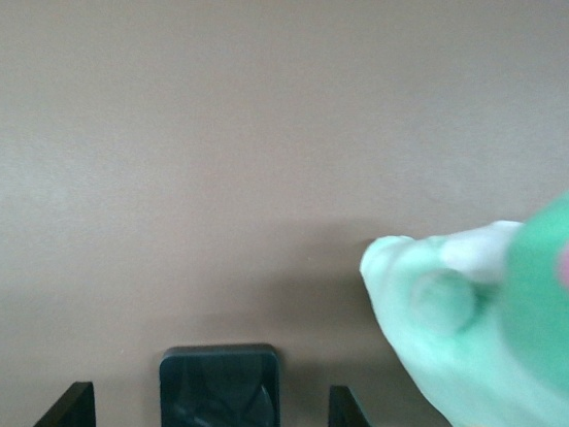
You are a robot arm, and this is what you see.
1. Specify the displacement of the fingertips to the plush @ (x=471, y=304), resolved along the gripper's left-right, up-down and forward-back axes. Report lengths in cm. Reply in plain English.
The move is 9.6 centimetres right, 4.1 centimetres up and 1.2 centimetres back.
